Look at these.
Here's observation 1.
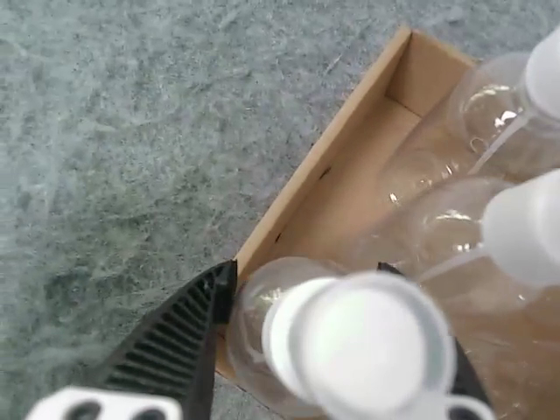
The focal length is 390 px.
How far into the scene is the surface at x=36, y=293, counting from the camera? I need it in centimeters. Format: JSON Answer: {"result_cm": 20.2}
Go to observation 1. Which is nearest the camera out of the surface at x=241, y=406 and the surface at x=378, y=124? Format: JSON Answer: {"result": "surface at x=241, y=406"}
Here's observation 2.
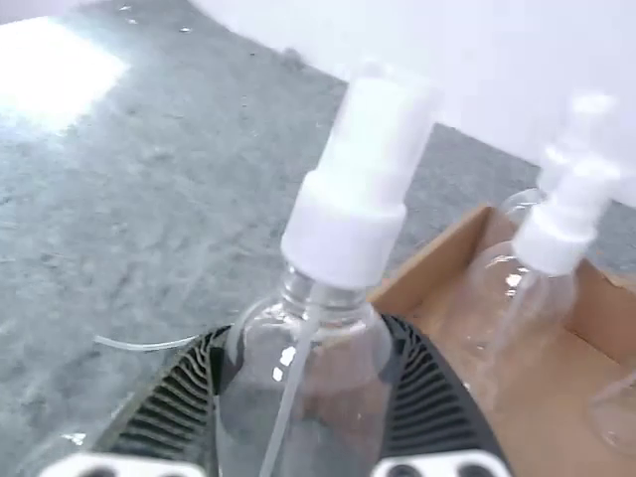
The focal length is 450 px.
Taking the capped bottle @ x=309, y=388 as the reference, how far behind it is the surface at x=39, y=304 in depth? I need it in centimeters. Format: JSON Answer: {"result_cm": 14.3}
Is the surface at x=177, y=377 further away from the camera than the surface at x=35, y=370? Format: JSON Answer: {"result": false}
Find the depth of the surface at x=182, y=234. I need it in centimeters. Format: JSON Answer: {"result_cm": 29.3}
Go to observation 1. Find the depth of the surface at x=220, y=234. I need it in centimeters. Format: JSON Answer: {"result_cm": 21.6}
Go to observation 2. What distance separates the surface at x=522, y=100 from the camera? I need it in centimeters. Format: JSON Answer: {"result_cm": 48.1}
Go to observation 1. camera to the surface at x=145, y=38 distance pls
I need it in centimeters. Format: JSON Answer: {"result_cm": 23.8}
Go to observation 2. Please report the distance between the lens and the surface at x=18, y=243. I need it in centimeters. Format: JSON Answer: {"result_cm": 27.5}
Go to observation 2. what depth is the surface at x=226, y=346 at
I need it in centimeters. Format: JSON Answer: {"result_cm": 11.4}
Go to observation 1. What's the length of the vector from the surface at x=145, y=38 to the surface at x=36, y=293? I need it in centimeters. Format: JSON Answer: {"result_cm": 15.6}
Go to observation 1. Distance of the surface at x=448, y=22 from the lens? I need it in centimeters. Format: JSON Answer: {"result_cm": 25.3}
